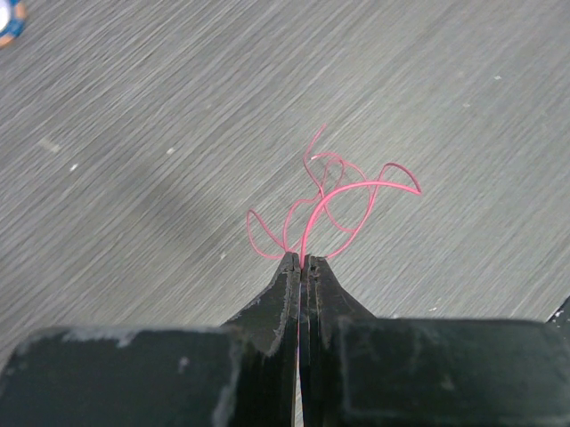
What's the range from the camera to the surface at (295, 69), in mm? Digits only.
253
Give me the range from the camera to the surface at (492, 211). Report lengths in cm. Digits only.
27.9
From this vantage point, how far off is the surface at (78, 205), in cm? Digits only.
23.7
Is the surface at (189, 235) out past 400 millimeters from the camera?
No
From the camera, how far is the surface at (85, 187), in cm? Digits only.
23.7
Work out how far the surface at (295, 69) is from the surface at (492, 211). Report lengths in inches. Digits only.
7.0
